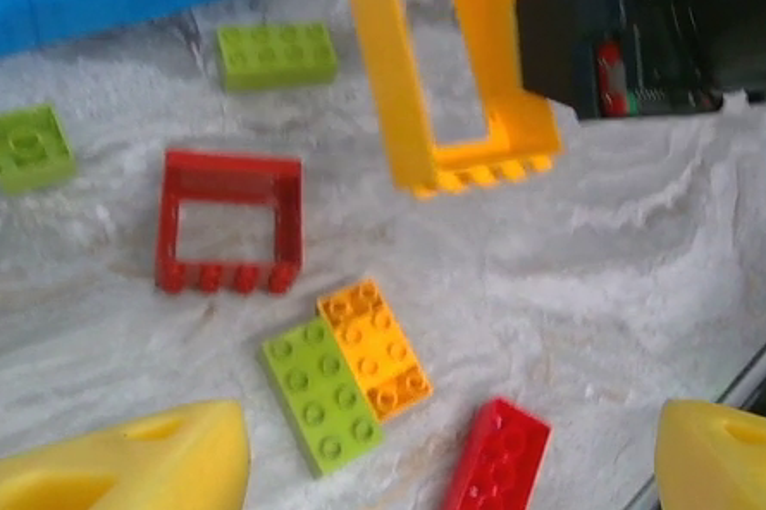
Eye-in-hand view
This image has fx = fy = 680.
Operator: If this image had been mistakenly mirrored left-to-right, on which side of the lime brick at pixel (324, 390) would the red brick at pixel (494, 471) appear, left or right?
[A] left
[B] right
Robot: [A]
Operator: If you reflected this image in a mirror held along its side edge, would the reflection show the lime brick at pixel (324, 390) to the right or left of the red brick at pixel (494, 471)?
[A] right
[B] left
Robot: [A]
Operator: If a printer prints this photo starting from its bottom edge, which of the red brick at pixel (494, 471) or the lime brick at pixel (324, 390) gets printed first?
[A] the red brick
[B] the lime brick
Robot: [A]
